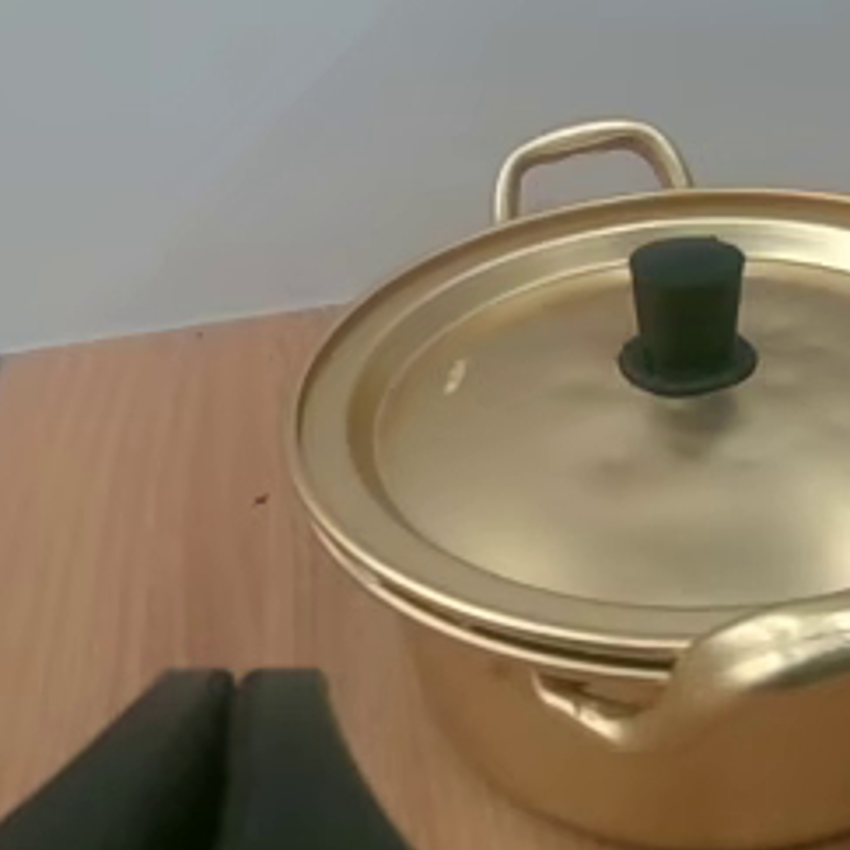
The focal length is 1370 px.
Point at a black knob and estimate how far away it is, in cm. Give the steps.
Pixel: (690, 348)
Edge pixels: (687, 239), (687, 393)
Span in the image = 393 - 239 = 154 px
Actual span: about 3.1 cm
Depth = focal length * actual span / span in the image = 1370 * 3.1 / 154 = 27.6 cm
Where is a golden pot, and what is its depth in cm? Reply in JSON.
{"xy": [718, 575], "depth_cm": 23.7}
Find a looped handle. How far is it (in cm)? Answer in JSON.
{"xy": [610, 134], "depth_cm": 36.1}
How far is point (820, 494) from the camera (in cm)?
24.7
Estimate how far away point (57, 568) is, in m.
0.386
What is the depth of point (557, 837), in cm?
28.0
